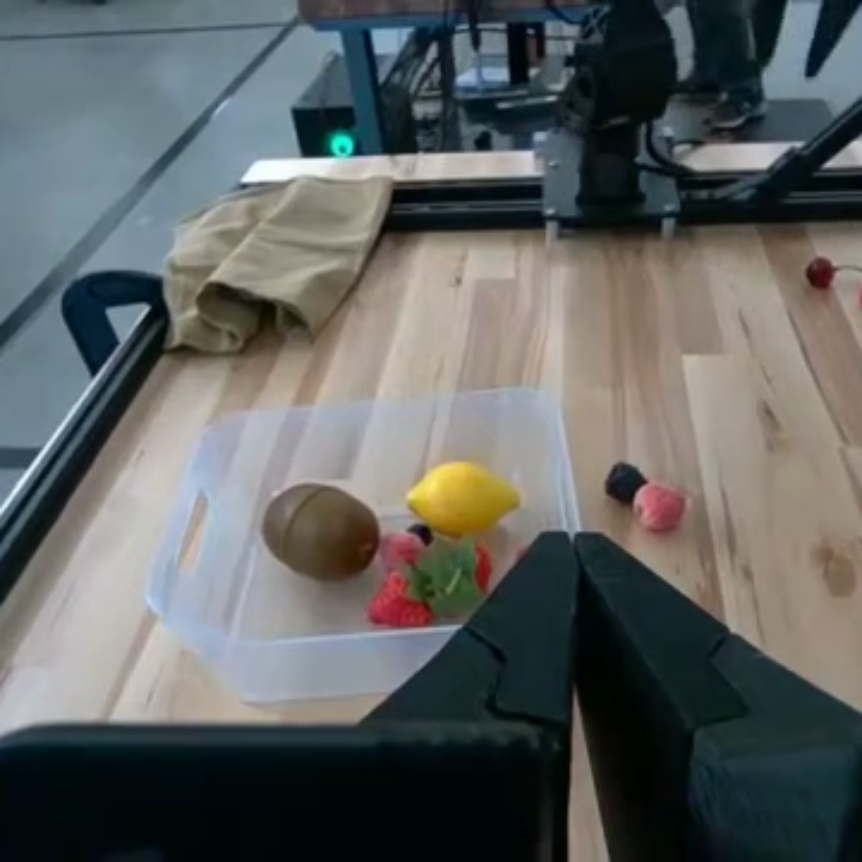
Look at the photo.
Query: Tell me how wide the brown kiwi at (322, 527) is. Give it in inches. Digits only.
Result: 2.5
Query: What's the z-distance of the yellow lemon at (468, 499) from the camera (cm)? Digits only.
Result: 42.9
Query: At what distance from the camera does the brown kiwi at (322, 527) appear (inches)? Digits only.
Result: 16.5
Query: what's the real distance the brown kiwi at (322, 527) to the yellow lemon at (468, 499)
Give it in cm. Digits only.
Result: 8.0
